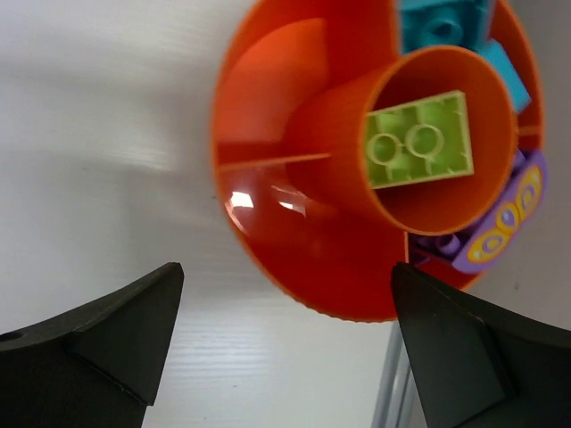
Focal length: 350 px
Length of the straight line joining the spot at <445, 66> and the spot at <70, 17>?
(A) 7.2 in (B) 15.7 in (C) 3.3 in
A
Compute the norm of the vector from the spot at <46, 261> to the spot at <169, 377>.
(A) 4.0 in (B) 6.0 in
A
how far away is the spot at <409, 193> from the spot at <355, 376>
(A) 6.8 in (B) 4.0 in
A
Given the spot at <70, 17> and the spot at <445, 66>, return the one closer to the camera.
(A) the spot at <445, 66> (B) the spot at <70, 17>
A
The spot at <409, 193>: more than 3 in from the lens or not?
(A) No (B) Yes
B
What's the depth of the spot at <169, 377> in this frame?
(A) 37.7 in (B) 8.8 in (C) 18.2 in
B
